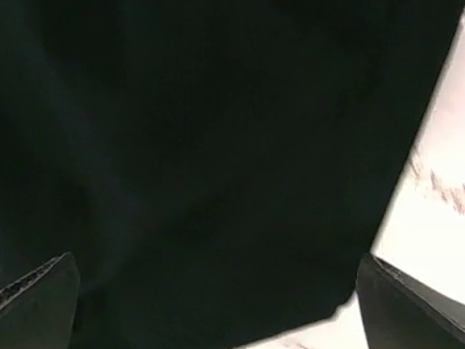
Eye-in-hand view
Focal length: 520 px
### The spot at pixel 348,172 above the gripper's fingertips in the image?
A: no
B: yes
B

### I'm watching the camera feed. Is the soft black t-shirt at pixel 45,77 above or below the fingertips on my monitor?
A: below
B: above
B

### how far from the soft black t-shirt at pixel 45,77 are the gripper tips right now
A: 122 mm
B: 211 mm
A

